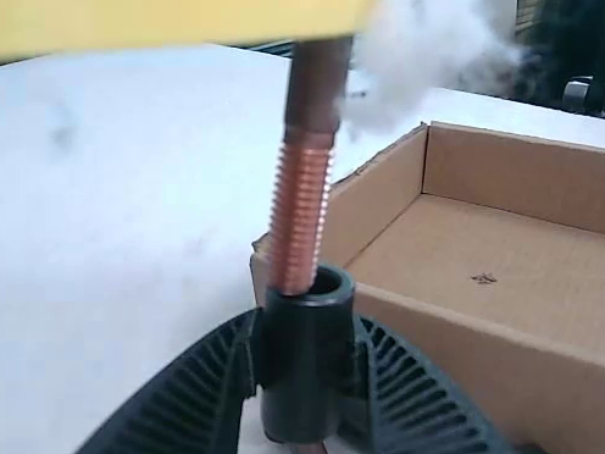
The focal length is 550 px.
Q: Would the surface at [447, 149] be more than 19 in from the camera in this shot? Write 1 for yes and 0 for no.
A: 0
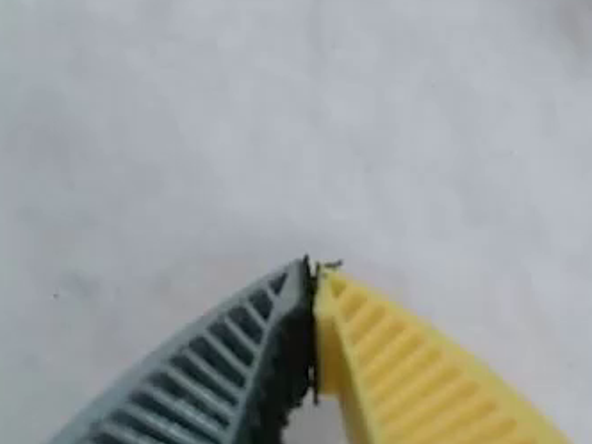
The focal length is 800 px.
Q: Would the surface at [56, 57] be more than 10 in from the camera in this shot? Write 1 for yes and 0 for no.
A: 0
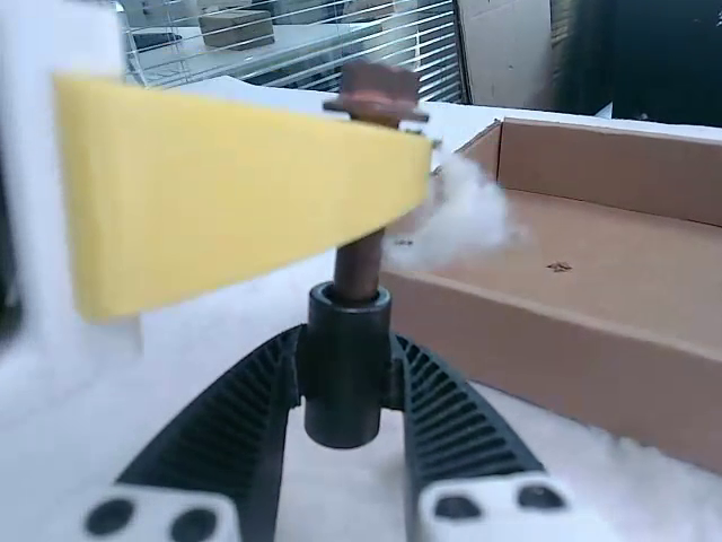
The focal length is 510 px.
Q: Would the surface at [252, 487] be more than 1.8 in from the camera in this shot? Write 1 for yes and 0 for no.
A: 1
